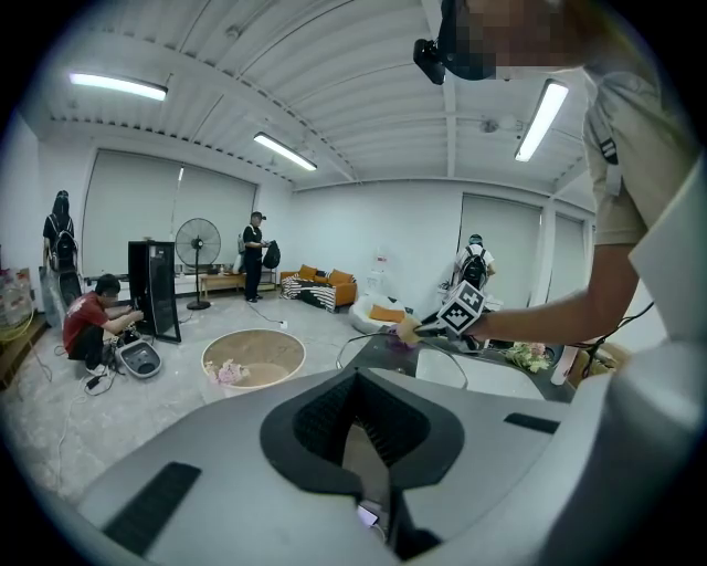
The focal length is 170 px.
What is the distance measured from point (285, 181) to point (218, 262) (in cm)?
263.4

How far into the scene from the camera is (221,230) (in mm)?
3022

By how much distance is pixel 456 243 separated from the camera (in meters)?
2.632

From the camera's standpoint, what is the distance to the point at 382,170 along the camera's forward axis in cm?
287.5

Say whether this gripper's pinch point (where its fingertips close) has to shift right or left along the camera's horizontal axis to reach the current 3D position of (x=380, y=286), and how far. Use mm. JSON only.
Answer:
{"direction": "right", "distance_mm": 497}

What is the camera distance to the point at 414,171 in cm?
261.1

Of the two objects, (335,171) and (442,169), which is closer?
(442,169)

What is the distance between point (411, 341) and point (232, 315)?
2676 millimetres

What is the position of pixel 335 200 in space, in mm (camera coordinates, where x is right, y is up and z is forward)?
(-409, 1951, 3597)

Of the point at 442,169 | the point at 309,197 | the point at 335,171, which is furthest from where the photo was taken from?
the point at 309,197

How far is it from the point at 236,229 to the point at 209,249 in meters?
1.307

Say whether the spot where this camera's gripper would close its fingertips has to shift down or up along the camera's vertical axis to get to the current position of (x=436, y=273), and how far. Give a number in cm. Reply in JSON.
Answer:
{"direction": "up", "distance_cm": 26.3}

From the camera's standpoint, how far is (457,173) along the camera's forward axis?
227.5cm

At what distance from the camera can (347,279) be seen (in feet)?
11.495

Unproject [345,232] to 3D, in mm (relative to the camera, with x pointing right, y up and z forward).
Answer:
(-172, 1153, 3566)

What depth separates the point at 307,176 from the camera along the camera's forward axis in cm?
360.4

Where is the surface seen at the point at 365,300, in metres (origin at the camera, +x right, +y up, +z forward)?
(0.204, -0.254, 2.809)

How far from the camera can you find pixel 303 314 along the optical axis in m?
2.747

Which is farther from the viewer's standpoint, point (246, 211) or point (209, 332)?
point (246, 211)

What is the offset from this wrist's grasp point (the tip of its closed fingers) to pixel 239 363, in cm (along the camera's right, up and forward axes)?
(-79.8, -48.8, 85.8)

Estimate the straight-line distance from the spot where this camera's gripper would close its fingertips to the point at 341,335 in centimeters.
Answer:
218.5

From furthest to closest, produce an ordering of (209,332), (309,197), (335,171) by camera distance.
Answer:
(309,197)
(335,171)
(209,332)

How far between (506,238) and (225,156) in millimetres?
5652

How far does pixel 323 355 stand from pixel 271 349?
0.679 meters

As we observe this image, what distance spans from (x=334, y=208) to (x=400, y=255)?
188.2 cm

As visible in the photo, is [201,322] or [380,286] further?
[380,286]

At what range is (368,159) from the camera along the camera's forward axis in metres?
2.624
